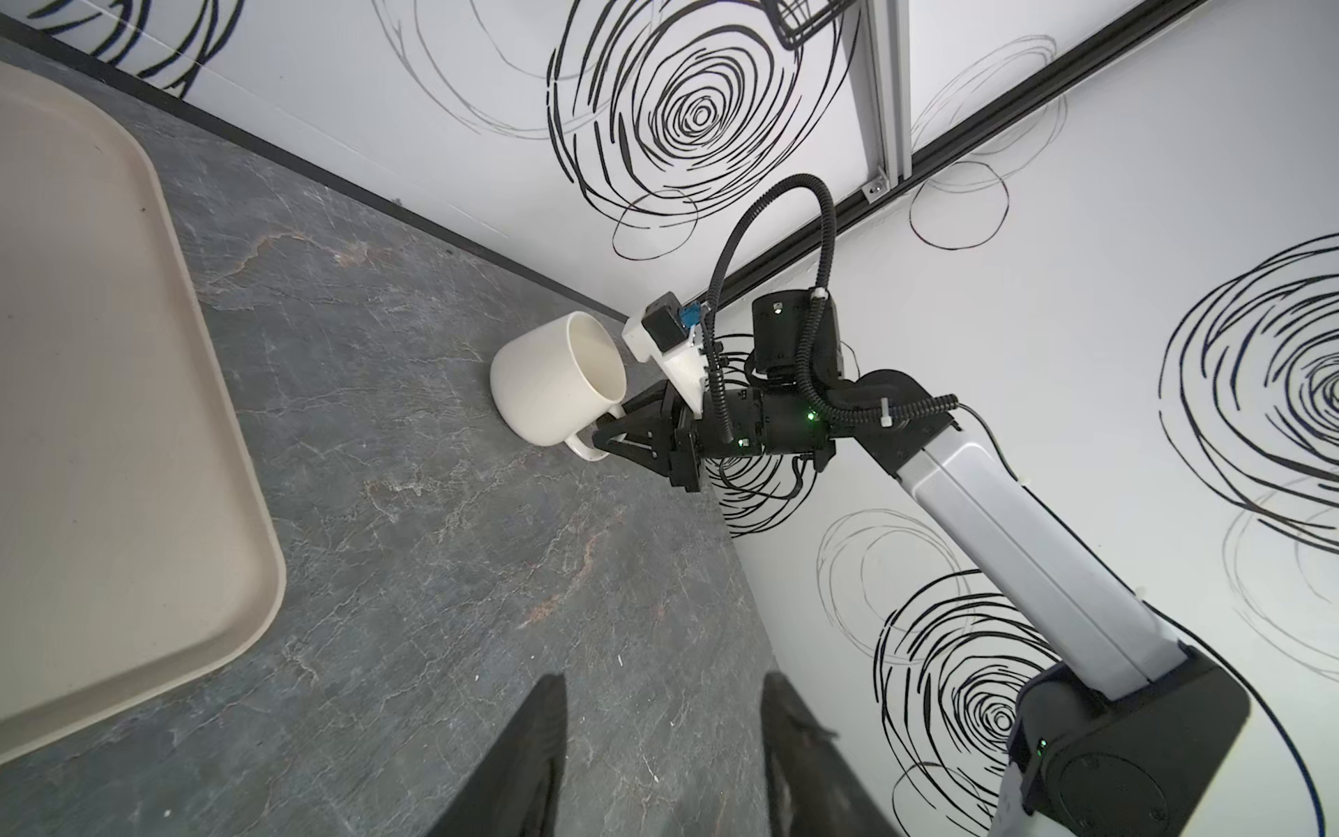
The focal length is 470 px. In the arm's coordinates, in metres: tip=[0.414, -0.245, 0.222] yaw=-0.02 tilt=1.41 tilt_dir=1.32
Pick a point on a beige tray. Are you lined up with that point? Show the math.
Beige tray: pixel (141, 559)
Spot straight below the gripper: (210, 831)
Offset right in the image: about -0.072 m
Offset up in the image: about 0.074 m
Image right, in the arm's axes = (cos(yaw), sin(yaw)) = (cos(-0.02), sin(-0.02)) = (1.000, -0.020)
Image up, in the arm's axes = (-sin(yaw), cos(yaw)) = (0.020, 1.000)
Move = offset right * image right + offset up * image up = -0.072 * (1.000, -0.020) + 0.074 * (0.020, 1.000) = (-0.071, 0.075) m
Goal = tip + move = (0.414, -0.245) + (-0.071, 0.075) = (0.343, -0.170) m
Distance to move = sqrt((-0.071)^2 + 0.075^2) = 0.103 m
Lined up (within 0.02 m)? 0.103 >= 0.02, so no
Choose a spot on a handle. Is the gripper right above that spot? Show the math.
Handle: pixel (588, 451)
Spot straight below the gripper: (210, 831)
Offset right in the image: about 0.149 m
Offset up in the image: about 0.297 m
Image right, in the arm's axes = (cos(yaw), sin(yaw)) = (cos(-0.02), sin(-0.02)) = (1.000, -0.020)
Image up, in the arm's axes = (-sin(yaw), cos(yaw)) = (0.020, 1.000)
Move = offset right * image right + offset up * image up = 0.149 * (1.000, -0.020) + 0.297 * (0.020, 1.000) = (0.155, 0.294) m
Goal = tip + move = (0.414, -0.245) + (0.155, 0.294) = (0.569, 0.049) m
Distance to move = sqrt(0.155^2 + 0.294^2) = 0.332 m
Lined up (within 0.02 m)? 0.332 >= 0.02, so no
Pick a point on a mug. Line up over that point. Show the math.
Mug: pixel (555, 376)
Spot straight below the gripper: (210, 831)
Offset right in the image: about 0.051 m
Offset up in the image: about 0.263 m
Image right, in the arm's axes = (cos(yaw), sin(yaw)) = (cos(-0.02), sin(-0.02)) = (1.000, -0.020)
Image up, in the arm's axes = (-sin(yaw), cos(yaw)) = (0.020, 1.000)
Move = offset right * image right + offset up * image up = 0.051 * (1.000, -0.020) + 0.263 * (0.020, 1.000) = (0.056, 0.262) m
Goal = tip + move = (0.414, -0.245) + (0.056, 0.262) = (0.470, 0.017) m
Distance to move = sqrt(0.056^2 + 0.262^2) = 0.268 m
Lined up before moving (within 0.02 m)? 0.268 >= 0.02, so no
